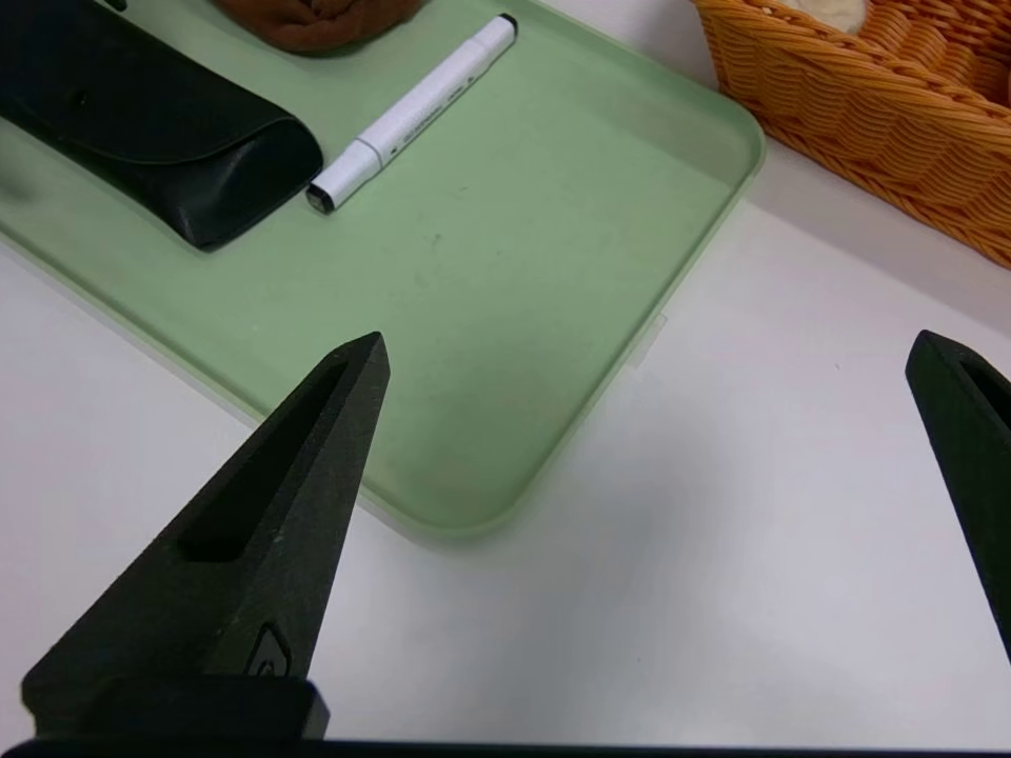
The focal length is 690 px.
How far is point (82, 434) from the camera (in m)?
0.270
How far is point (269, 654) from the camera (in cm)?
7.4
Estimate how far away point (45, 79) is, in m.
0.301
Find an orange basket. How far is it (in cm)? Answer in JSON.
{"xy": [878, 98], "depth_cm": 28.0}
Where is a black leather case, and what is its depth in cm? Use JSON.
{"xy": [185, 140], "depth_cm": 29.2}
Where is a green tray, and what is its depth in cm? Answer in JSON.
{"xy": [509, 254], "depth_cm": 32.0}
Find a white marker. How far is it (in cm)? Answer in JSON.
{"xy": [442, 85], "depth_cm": 34.0}
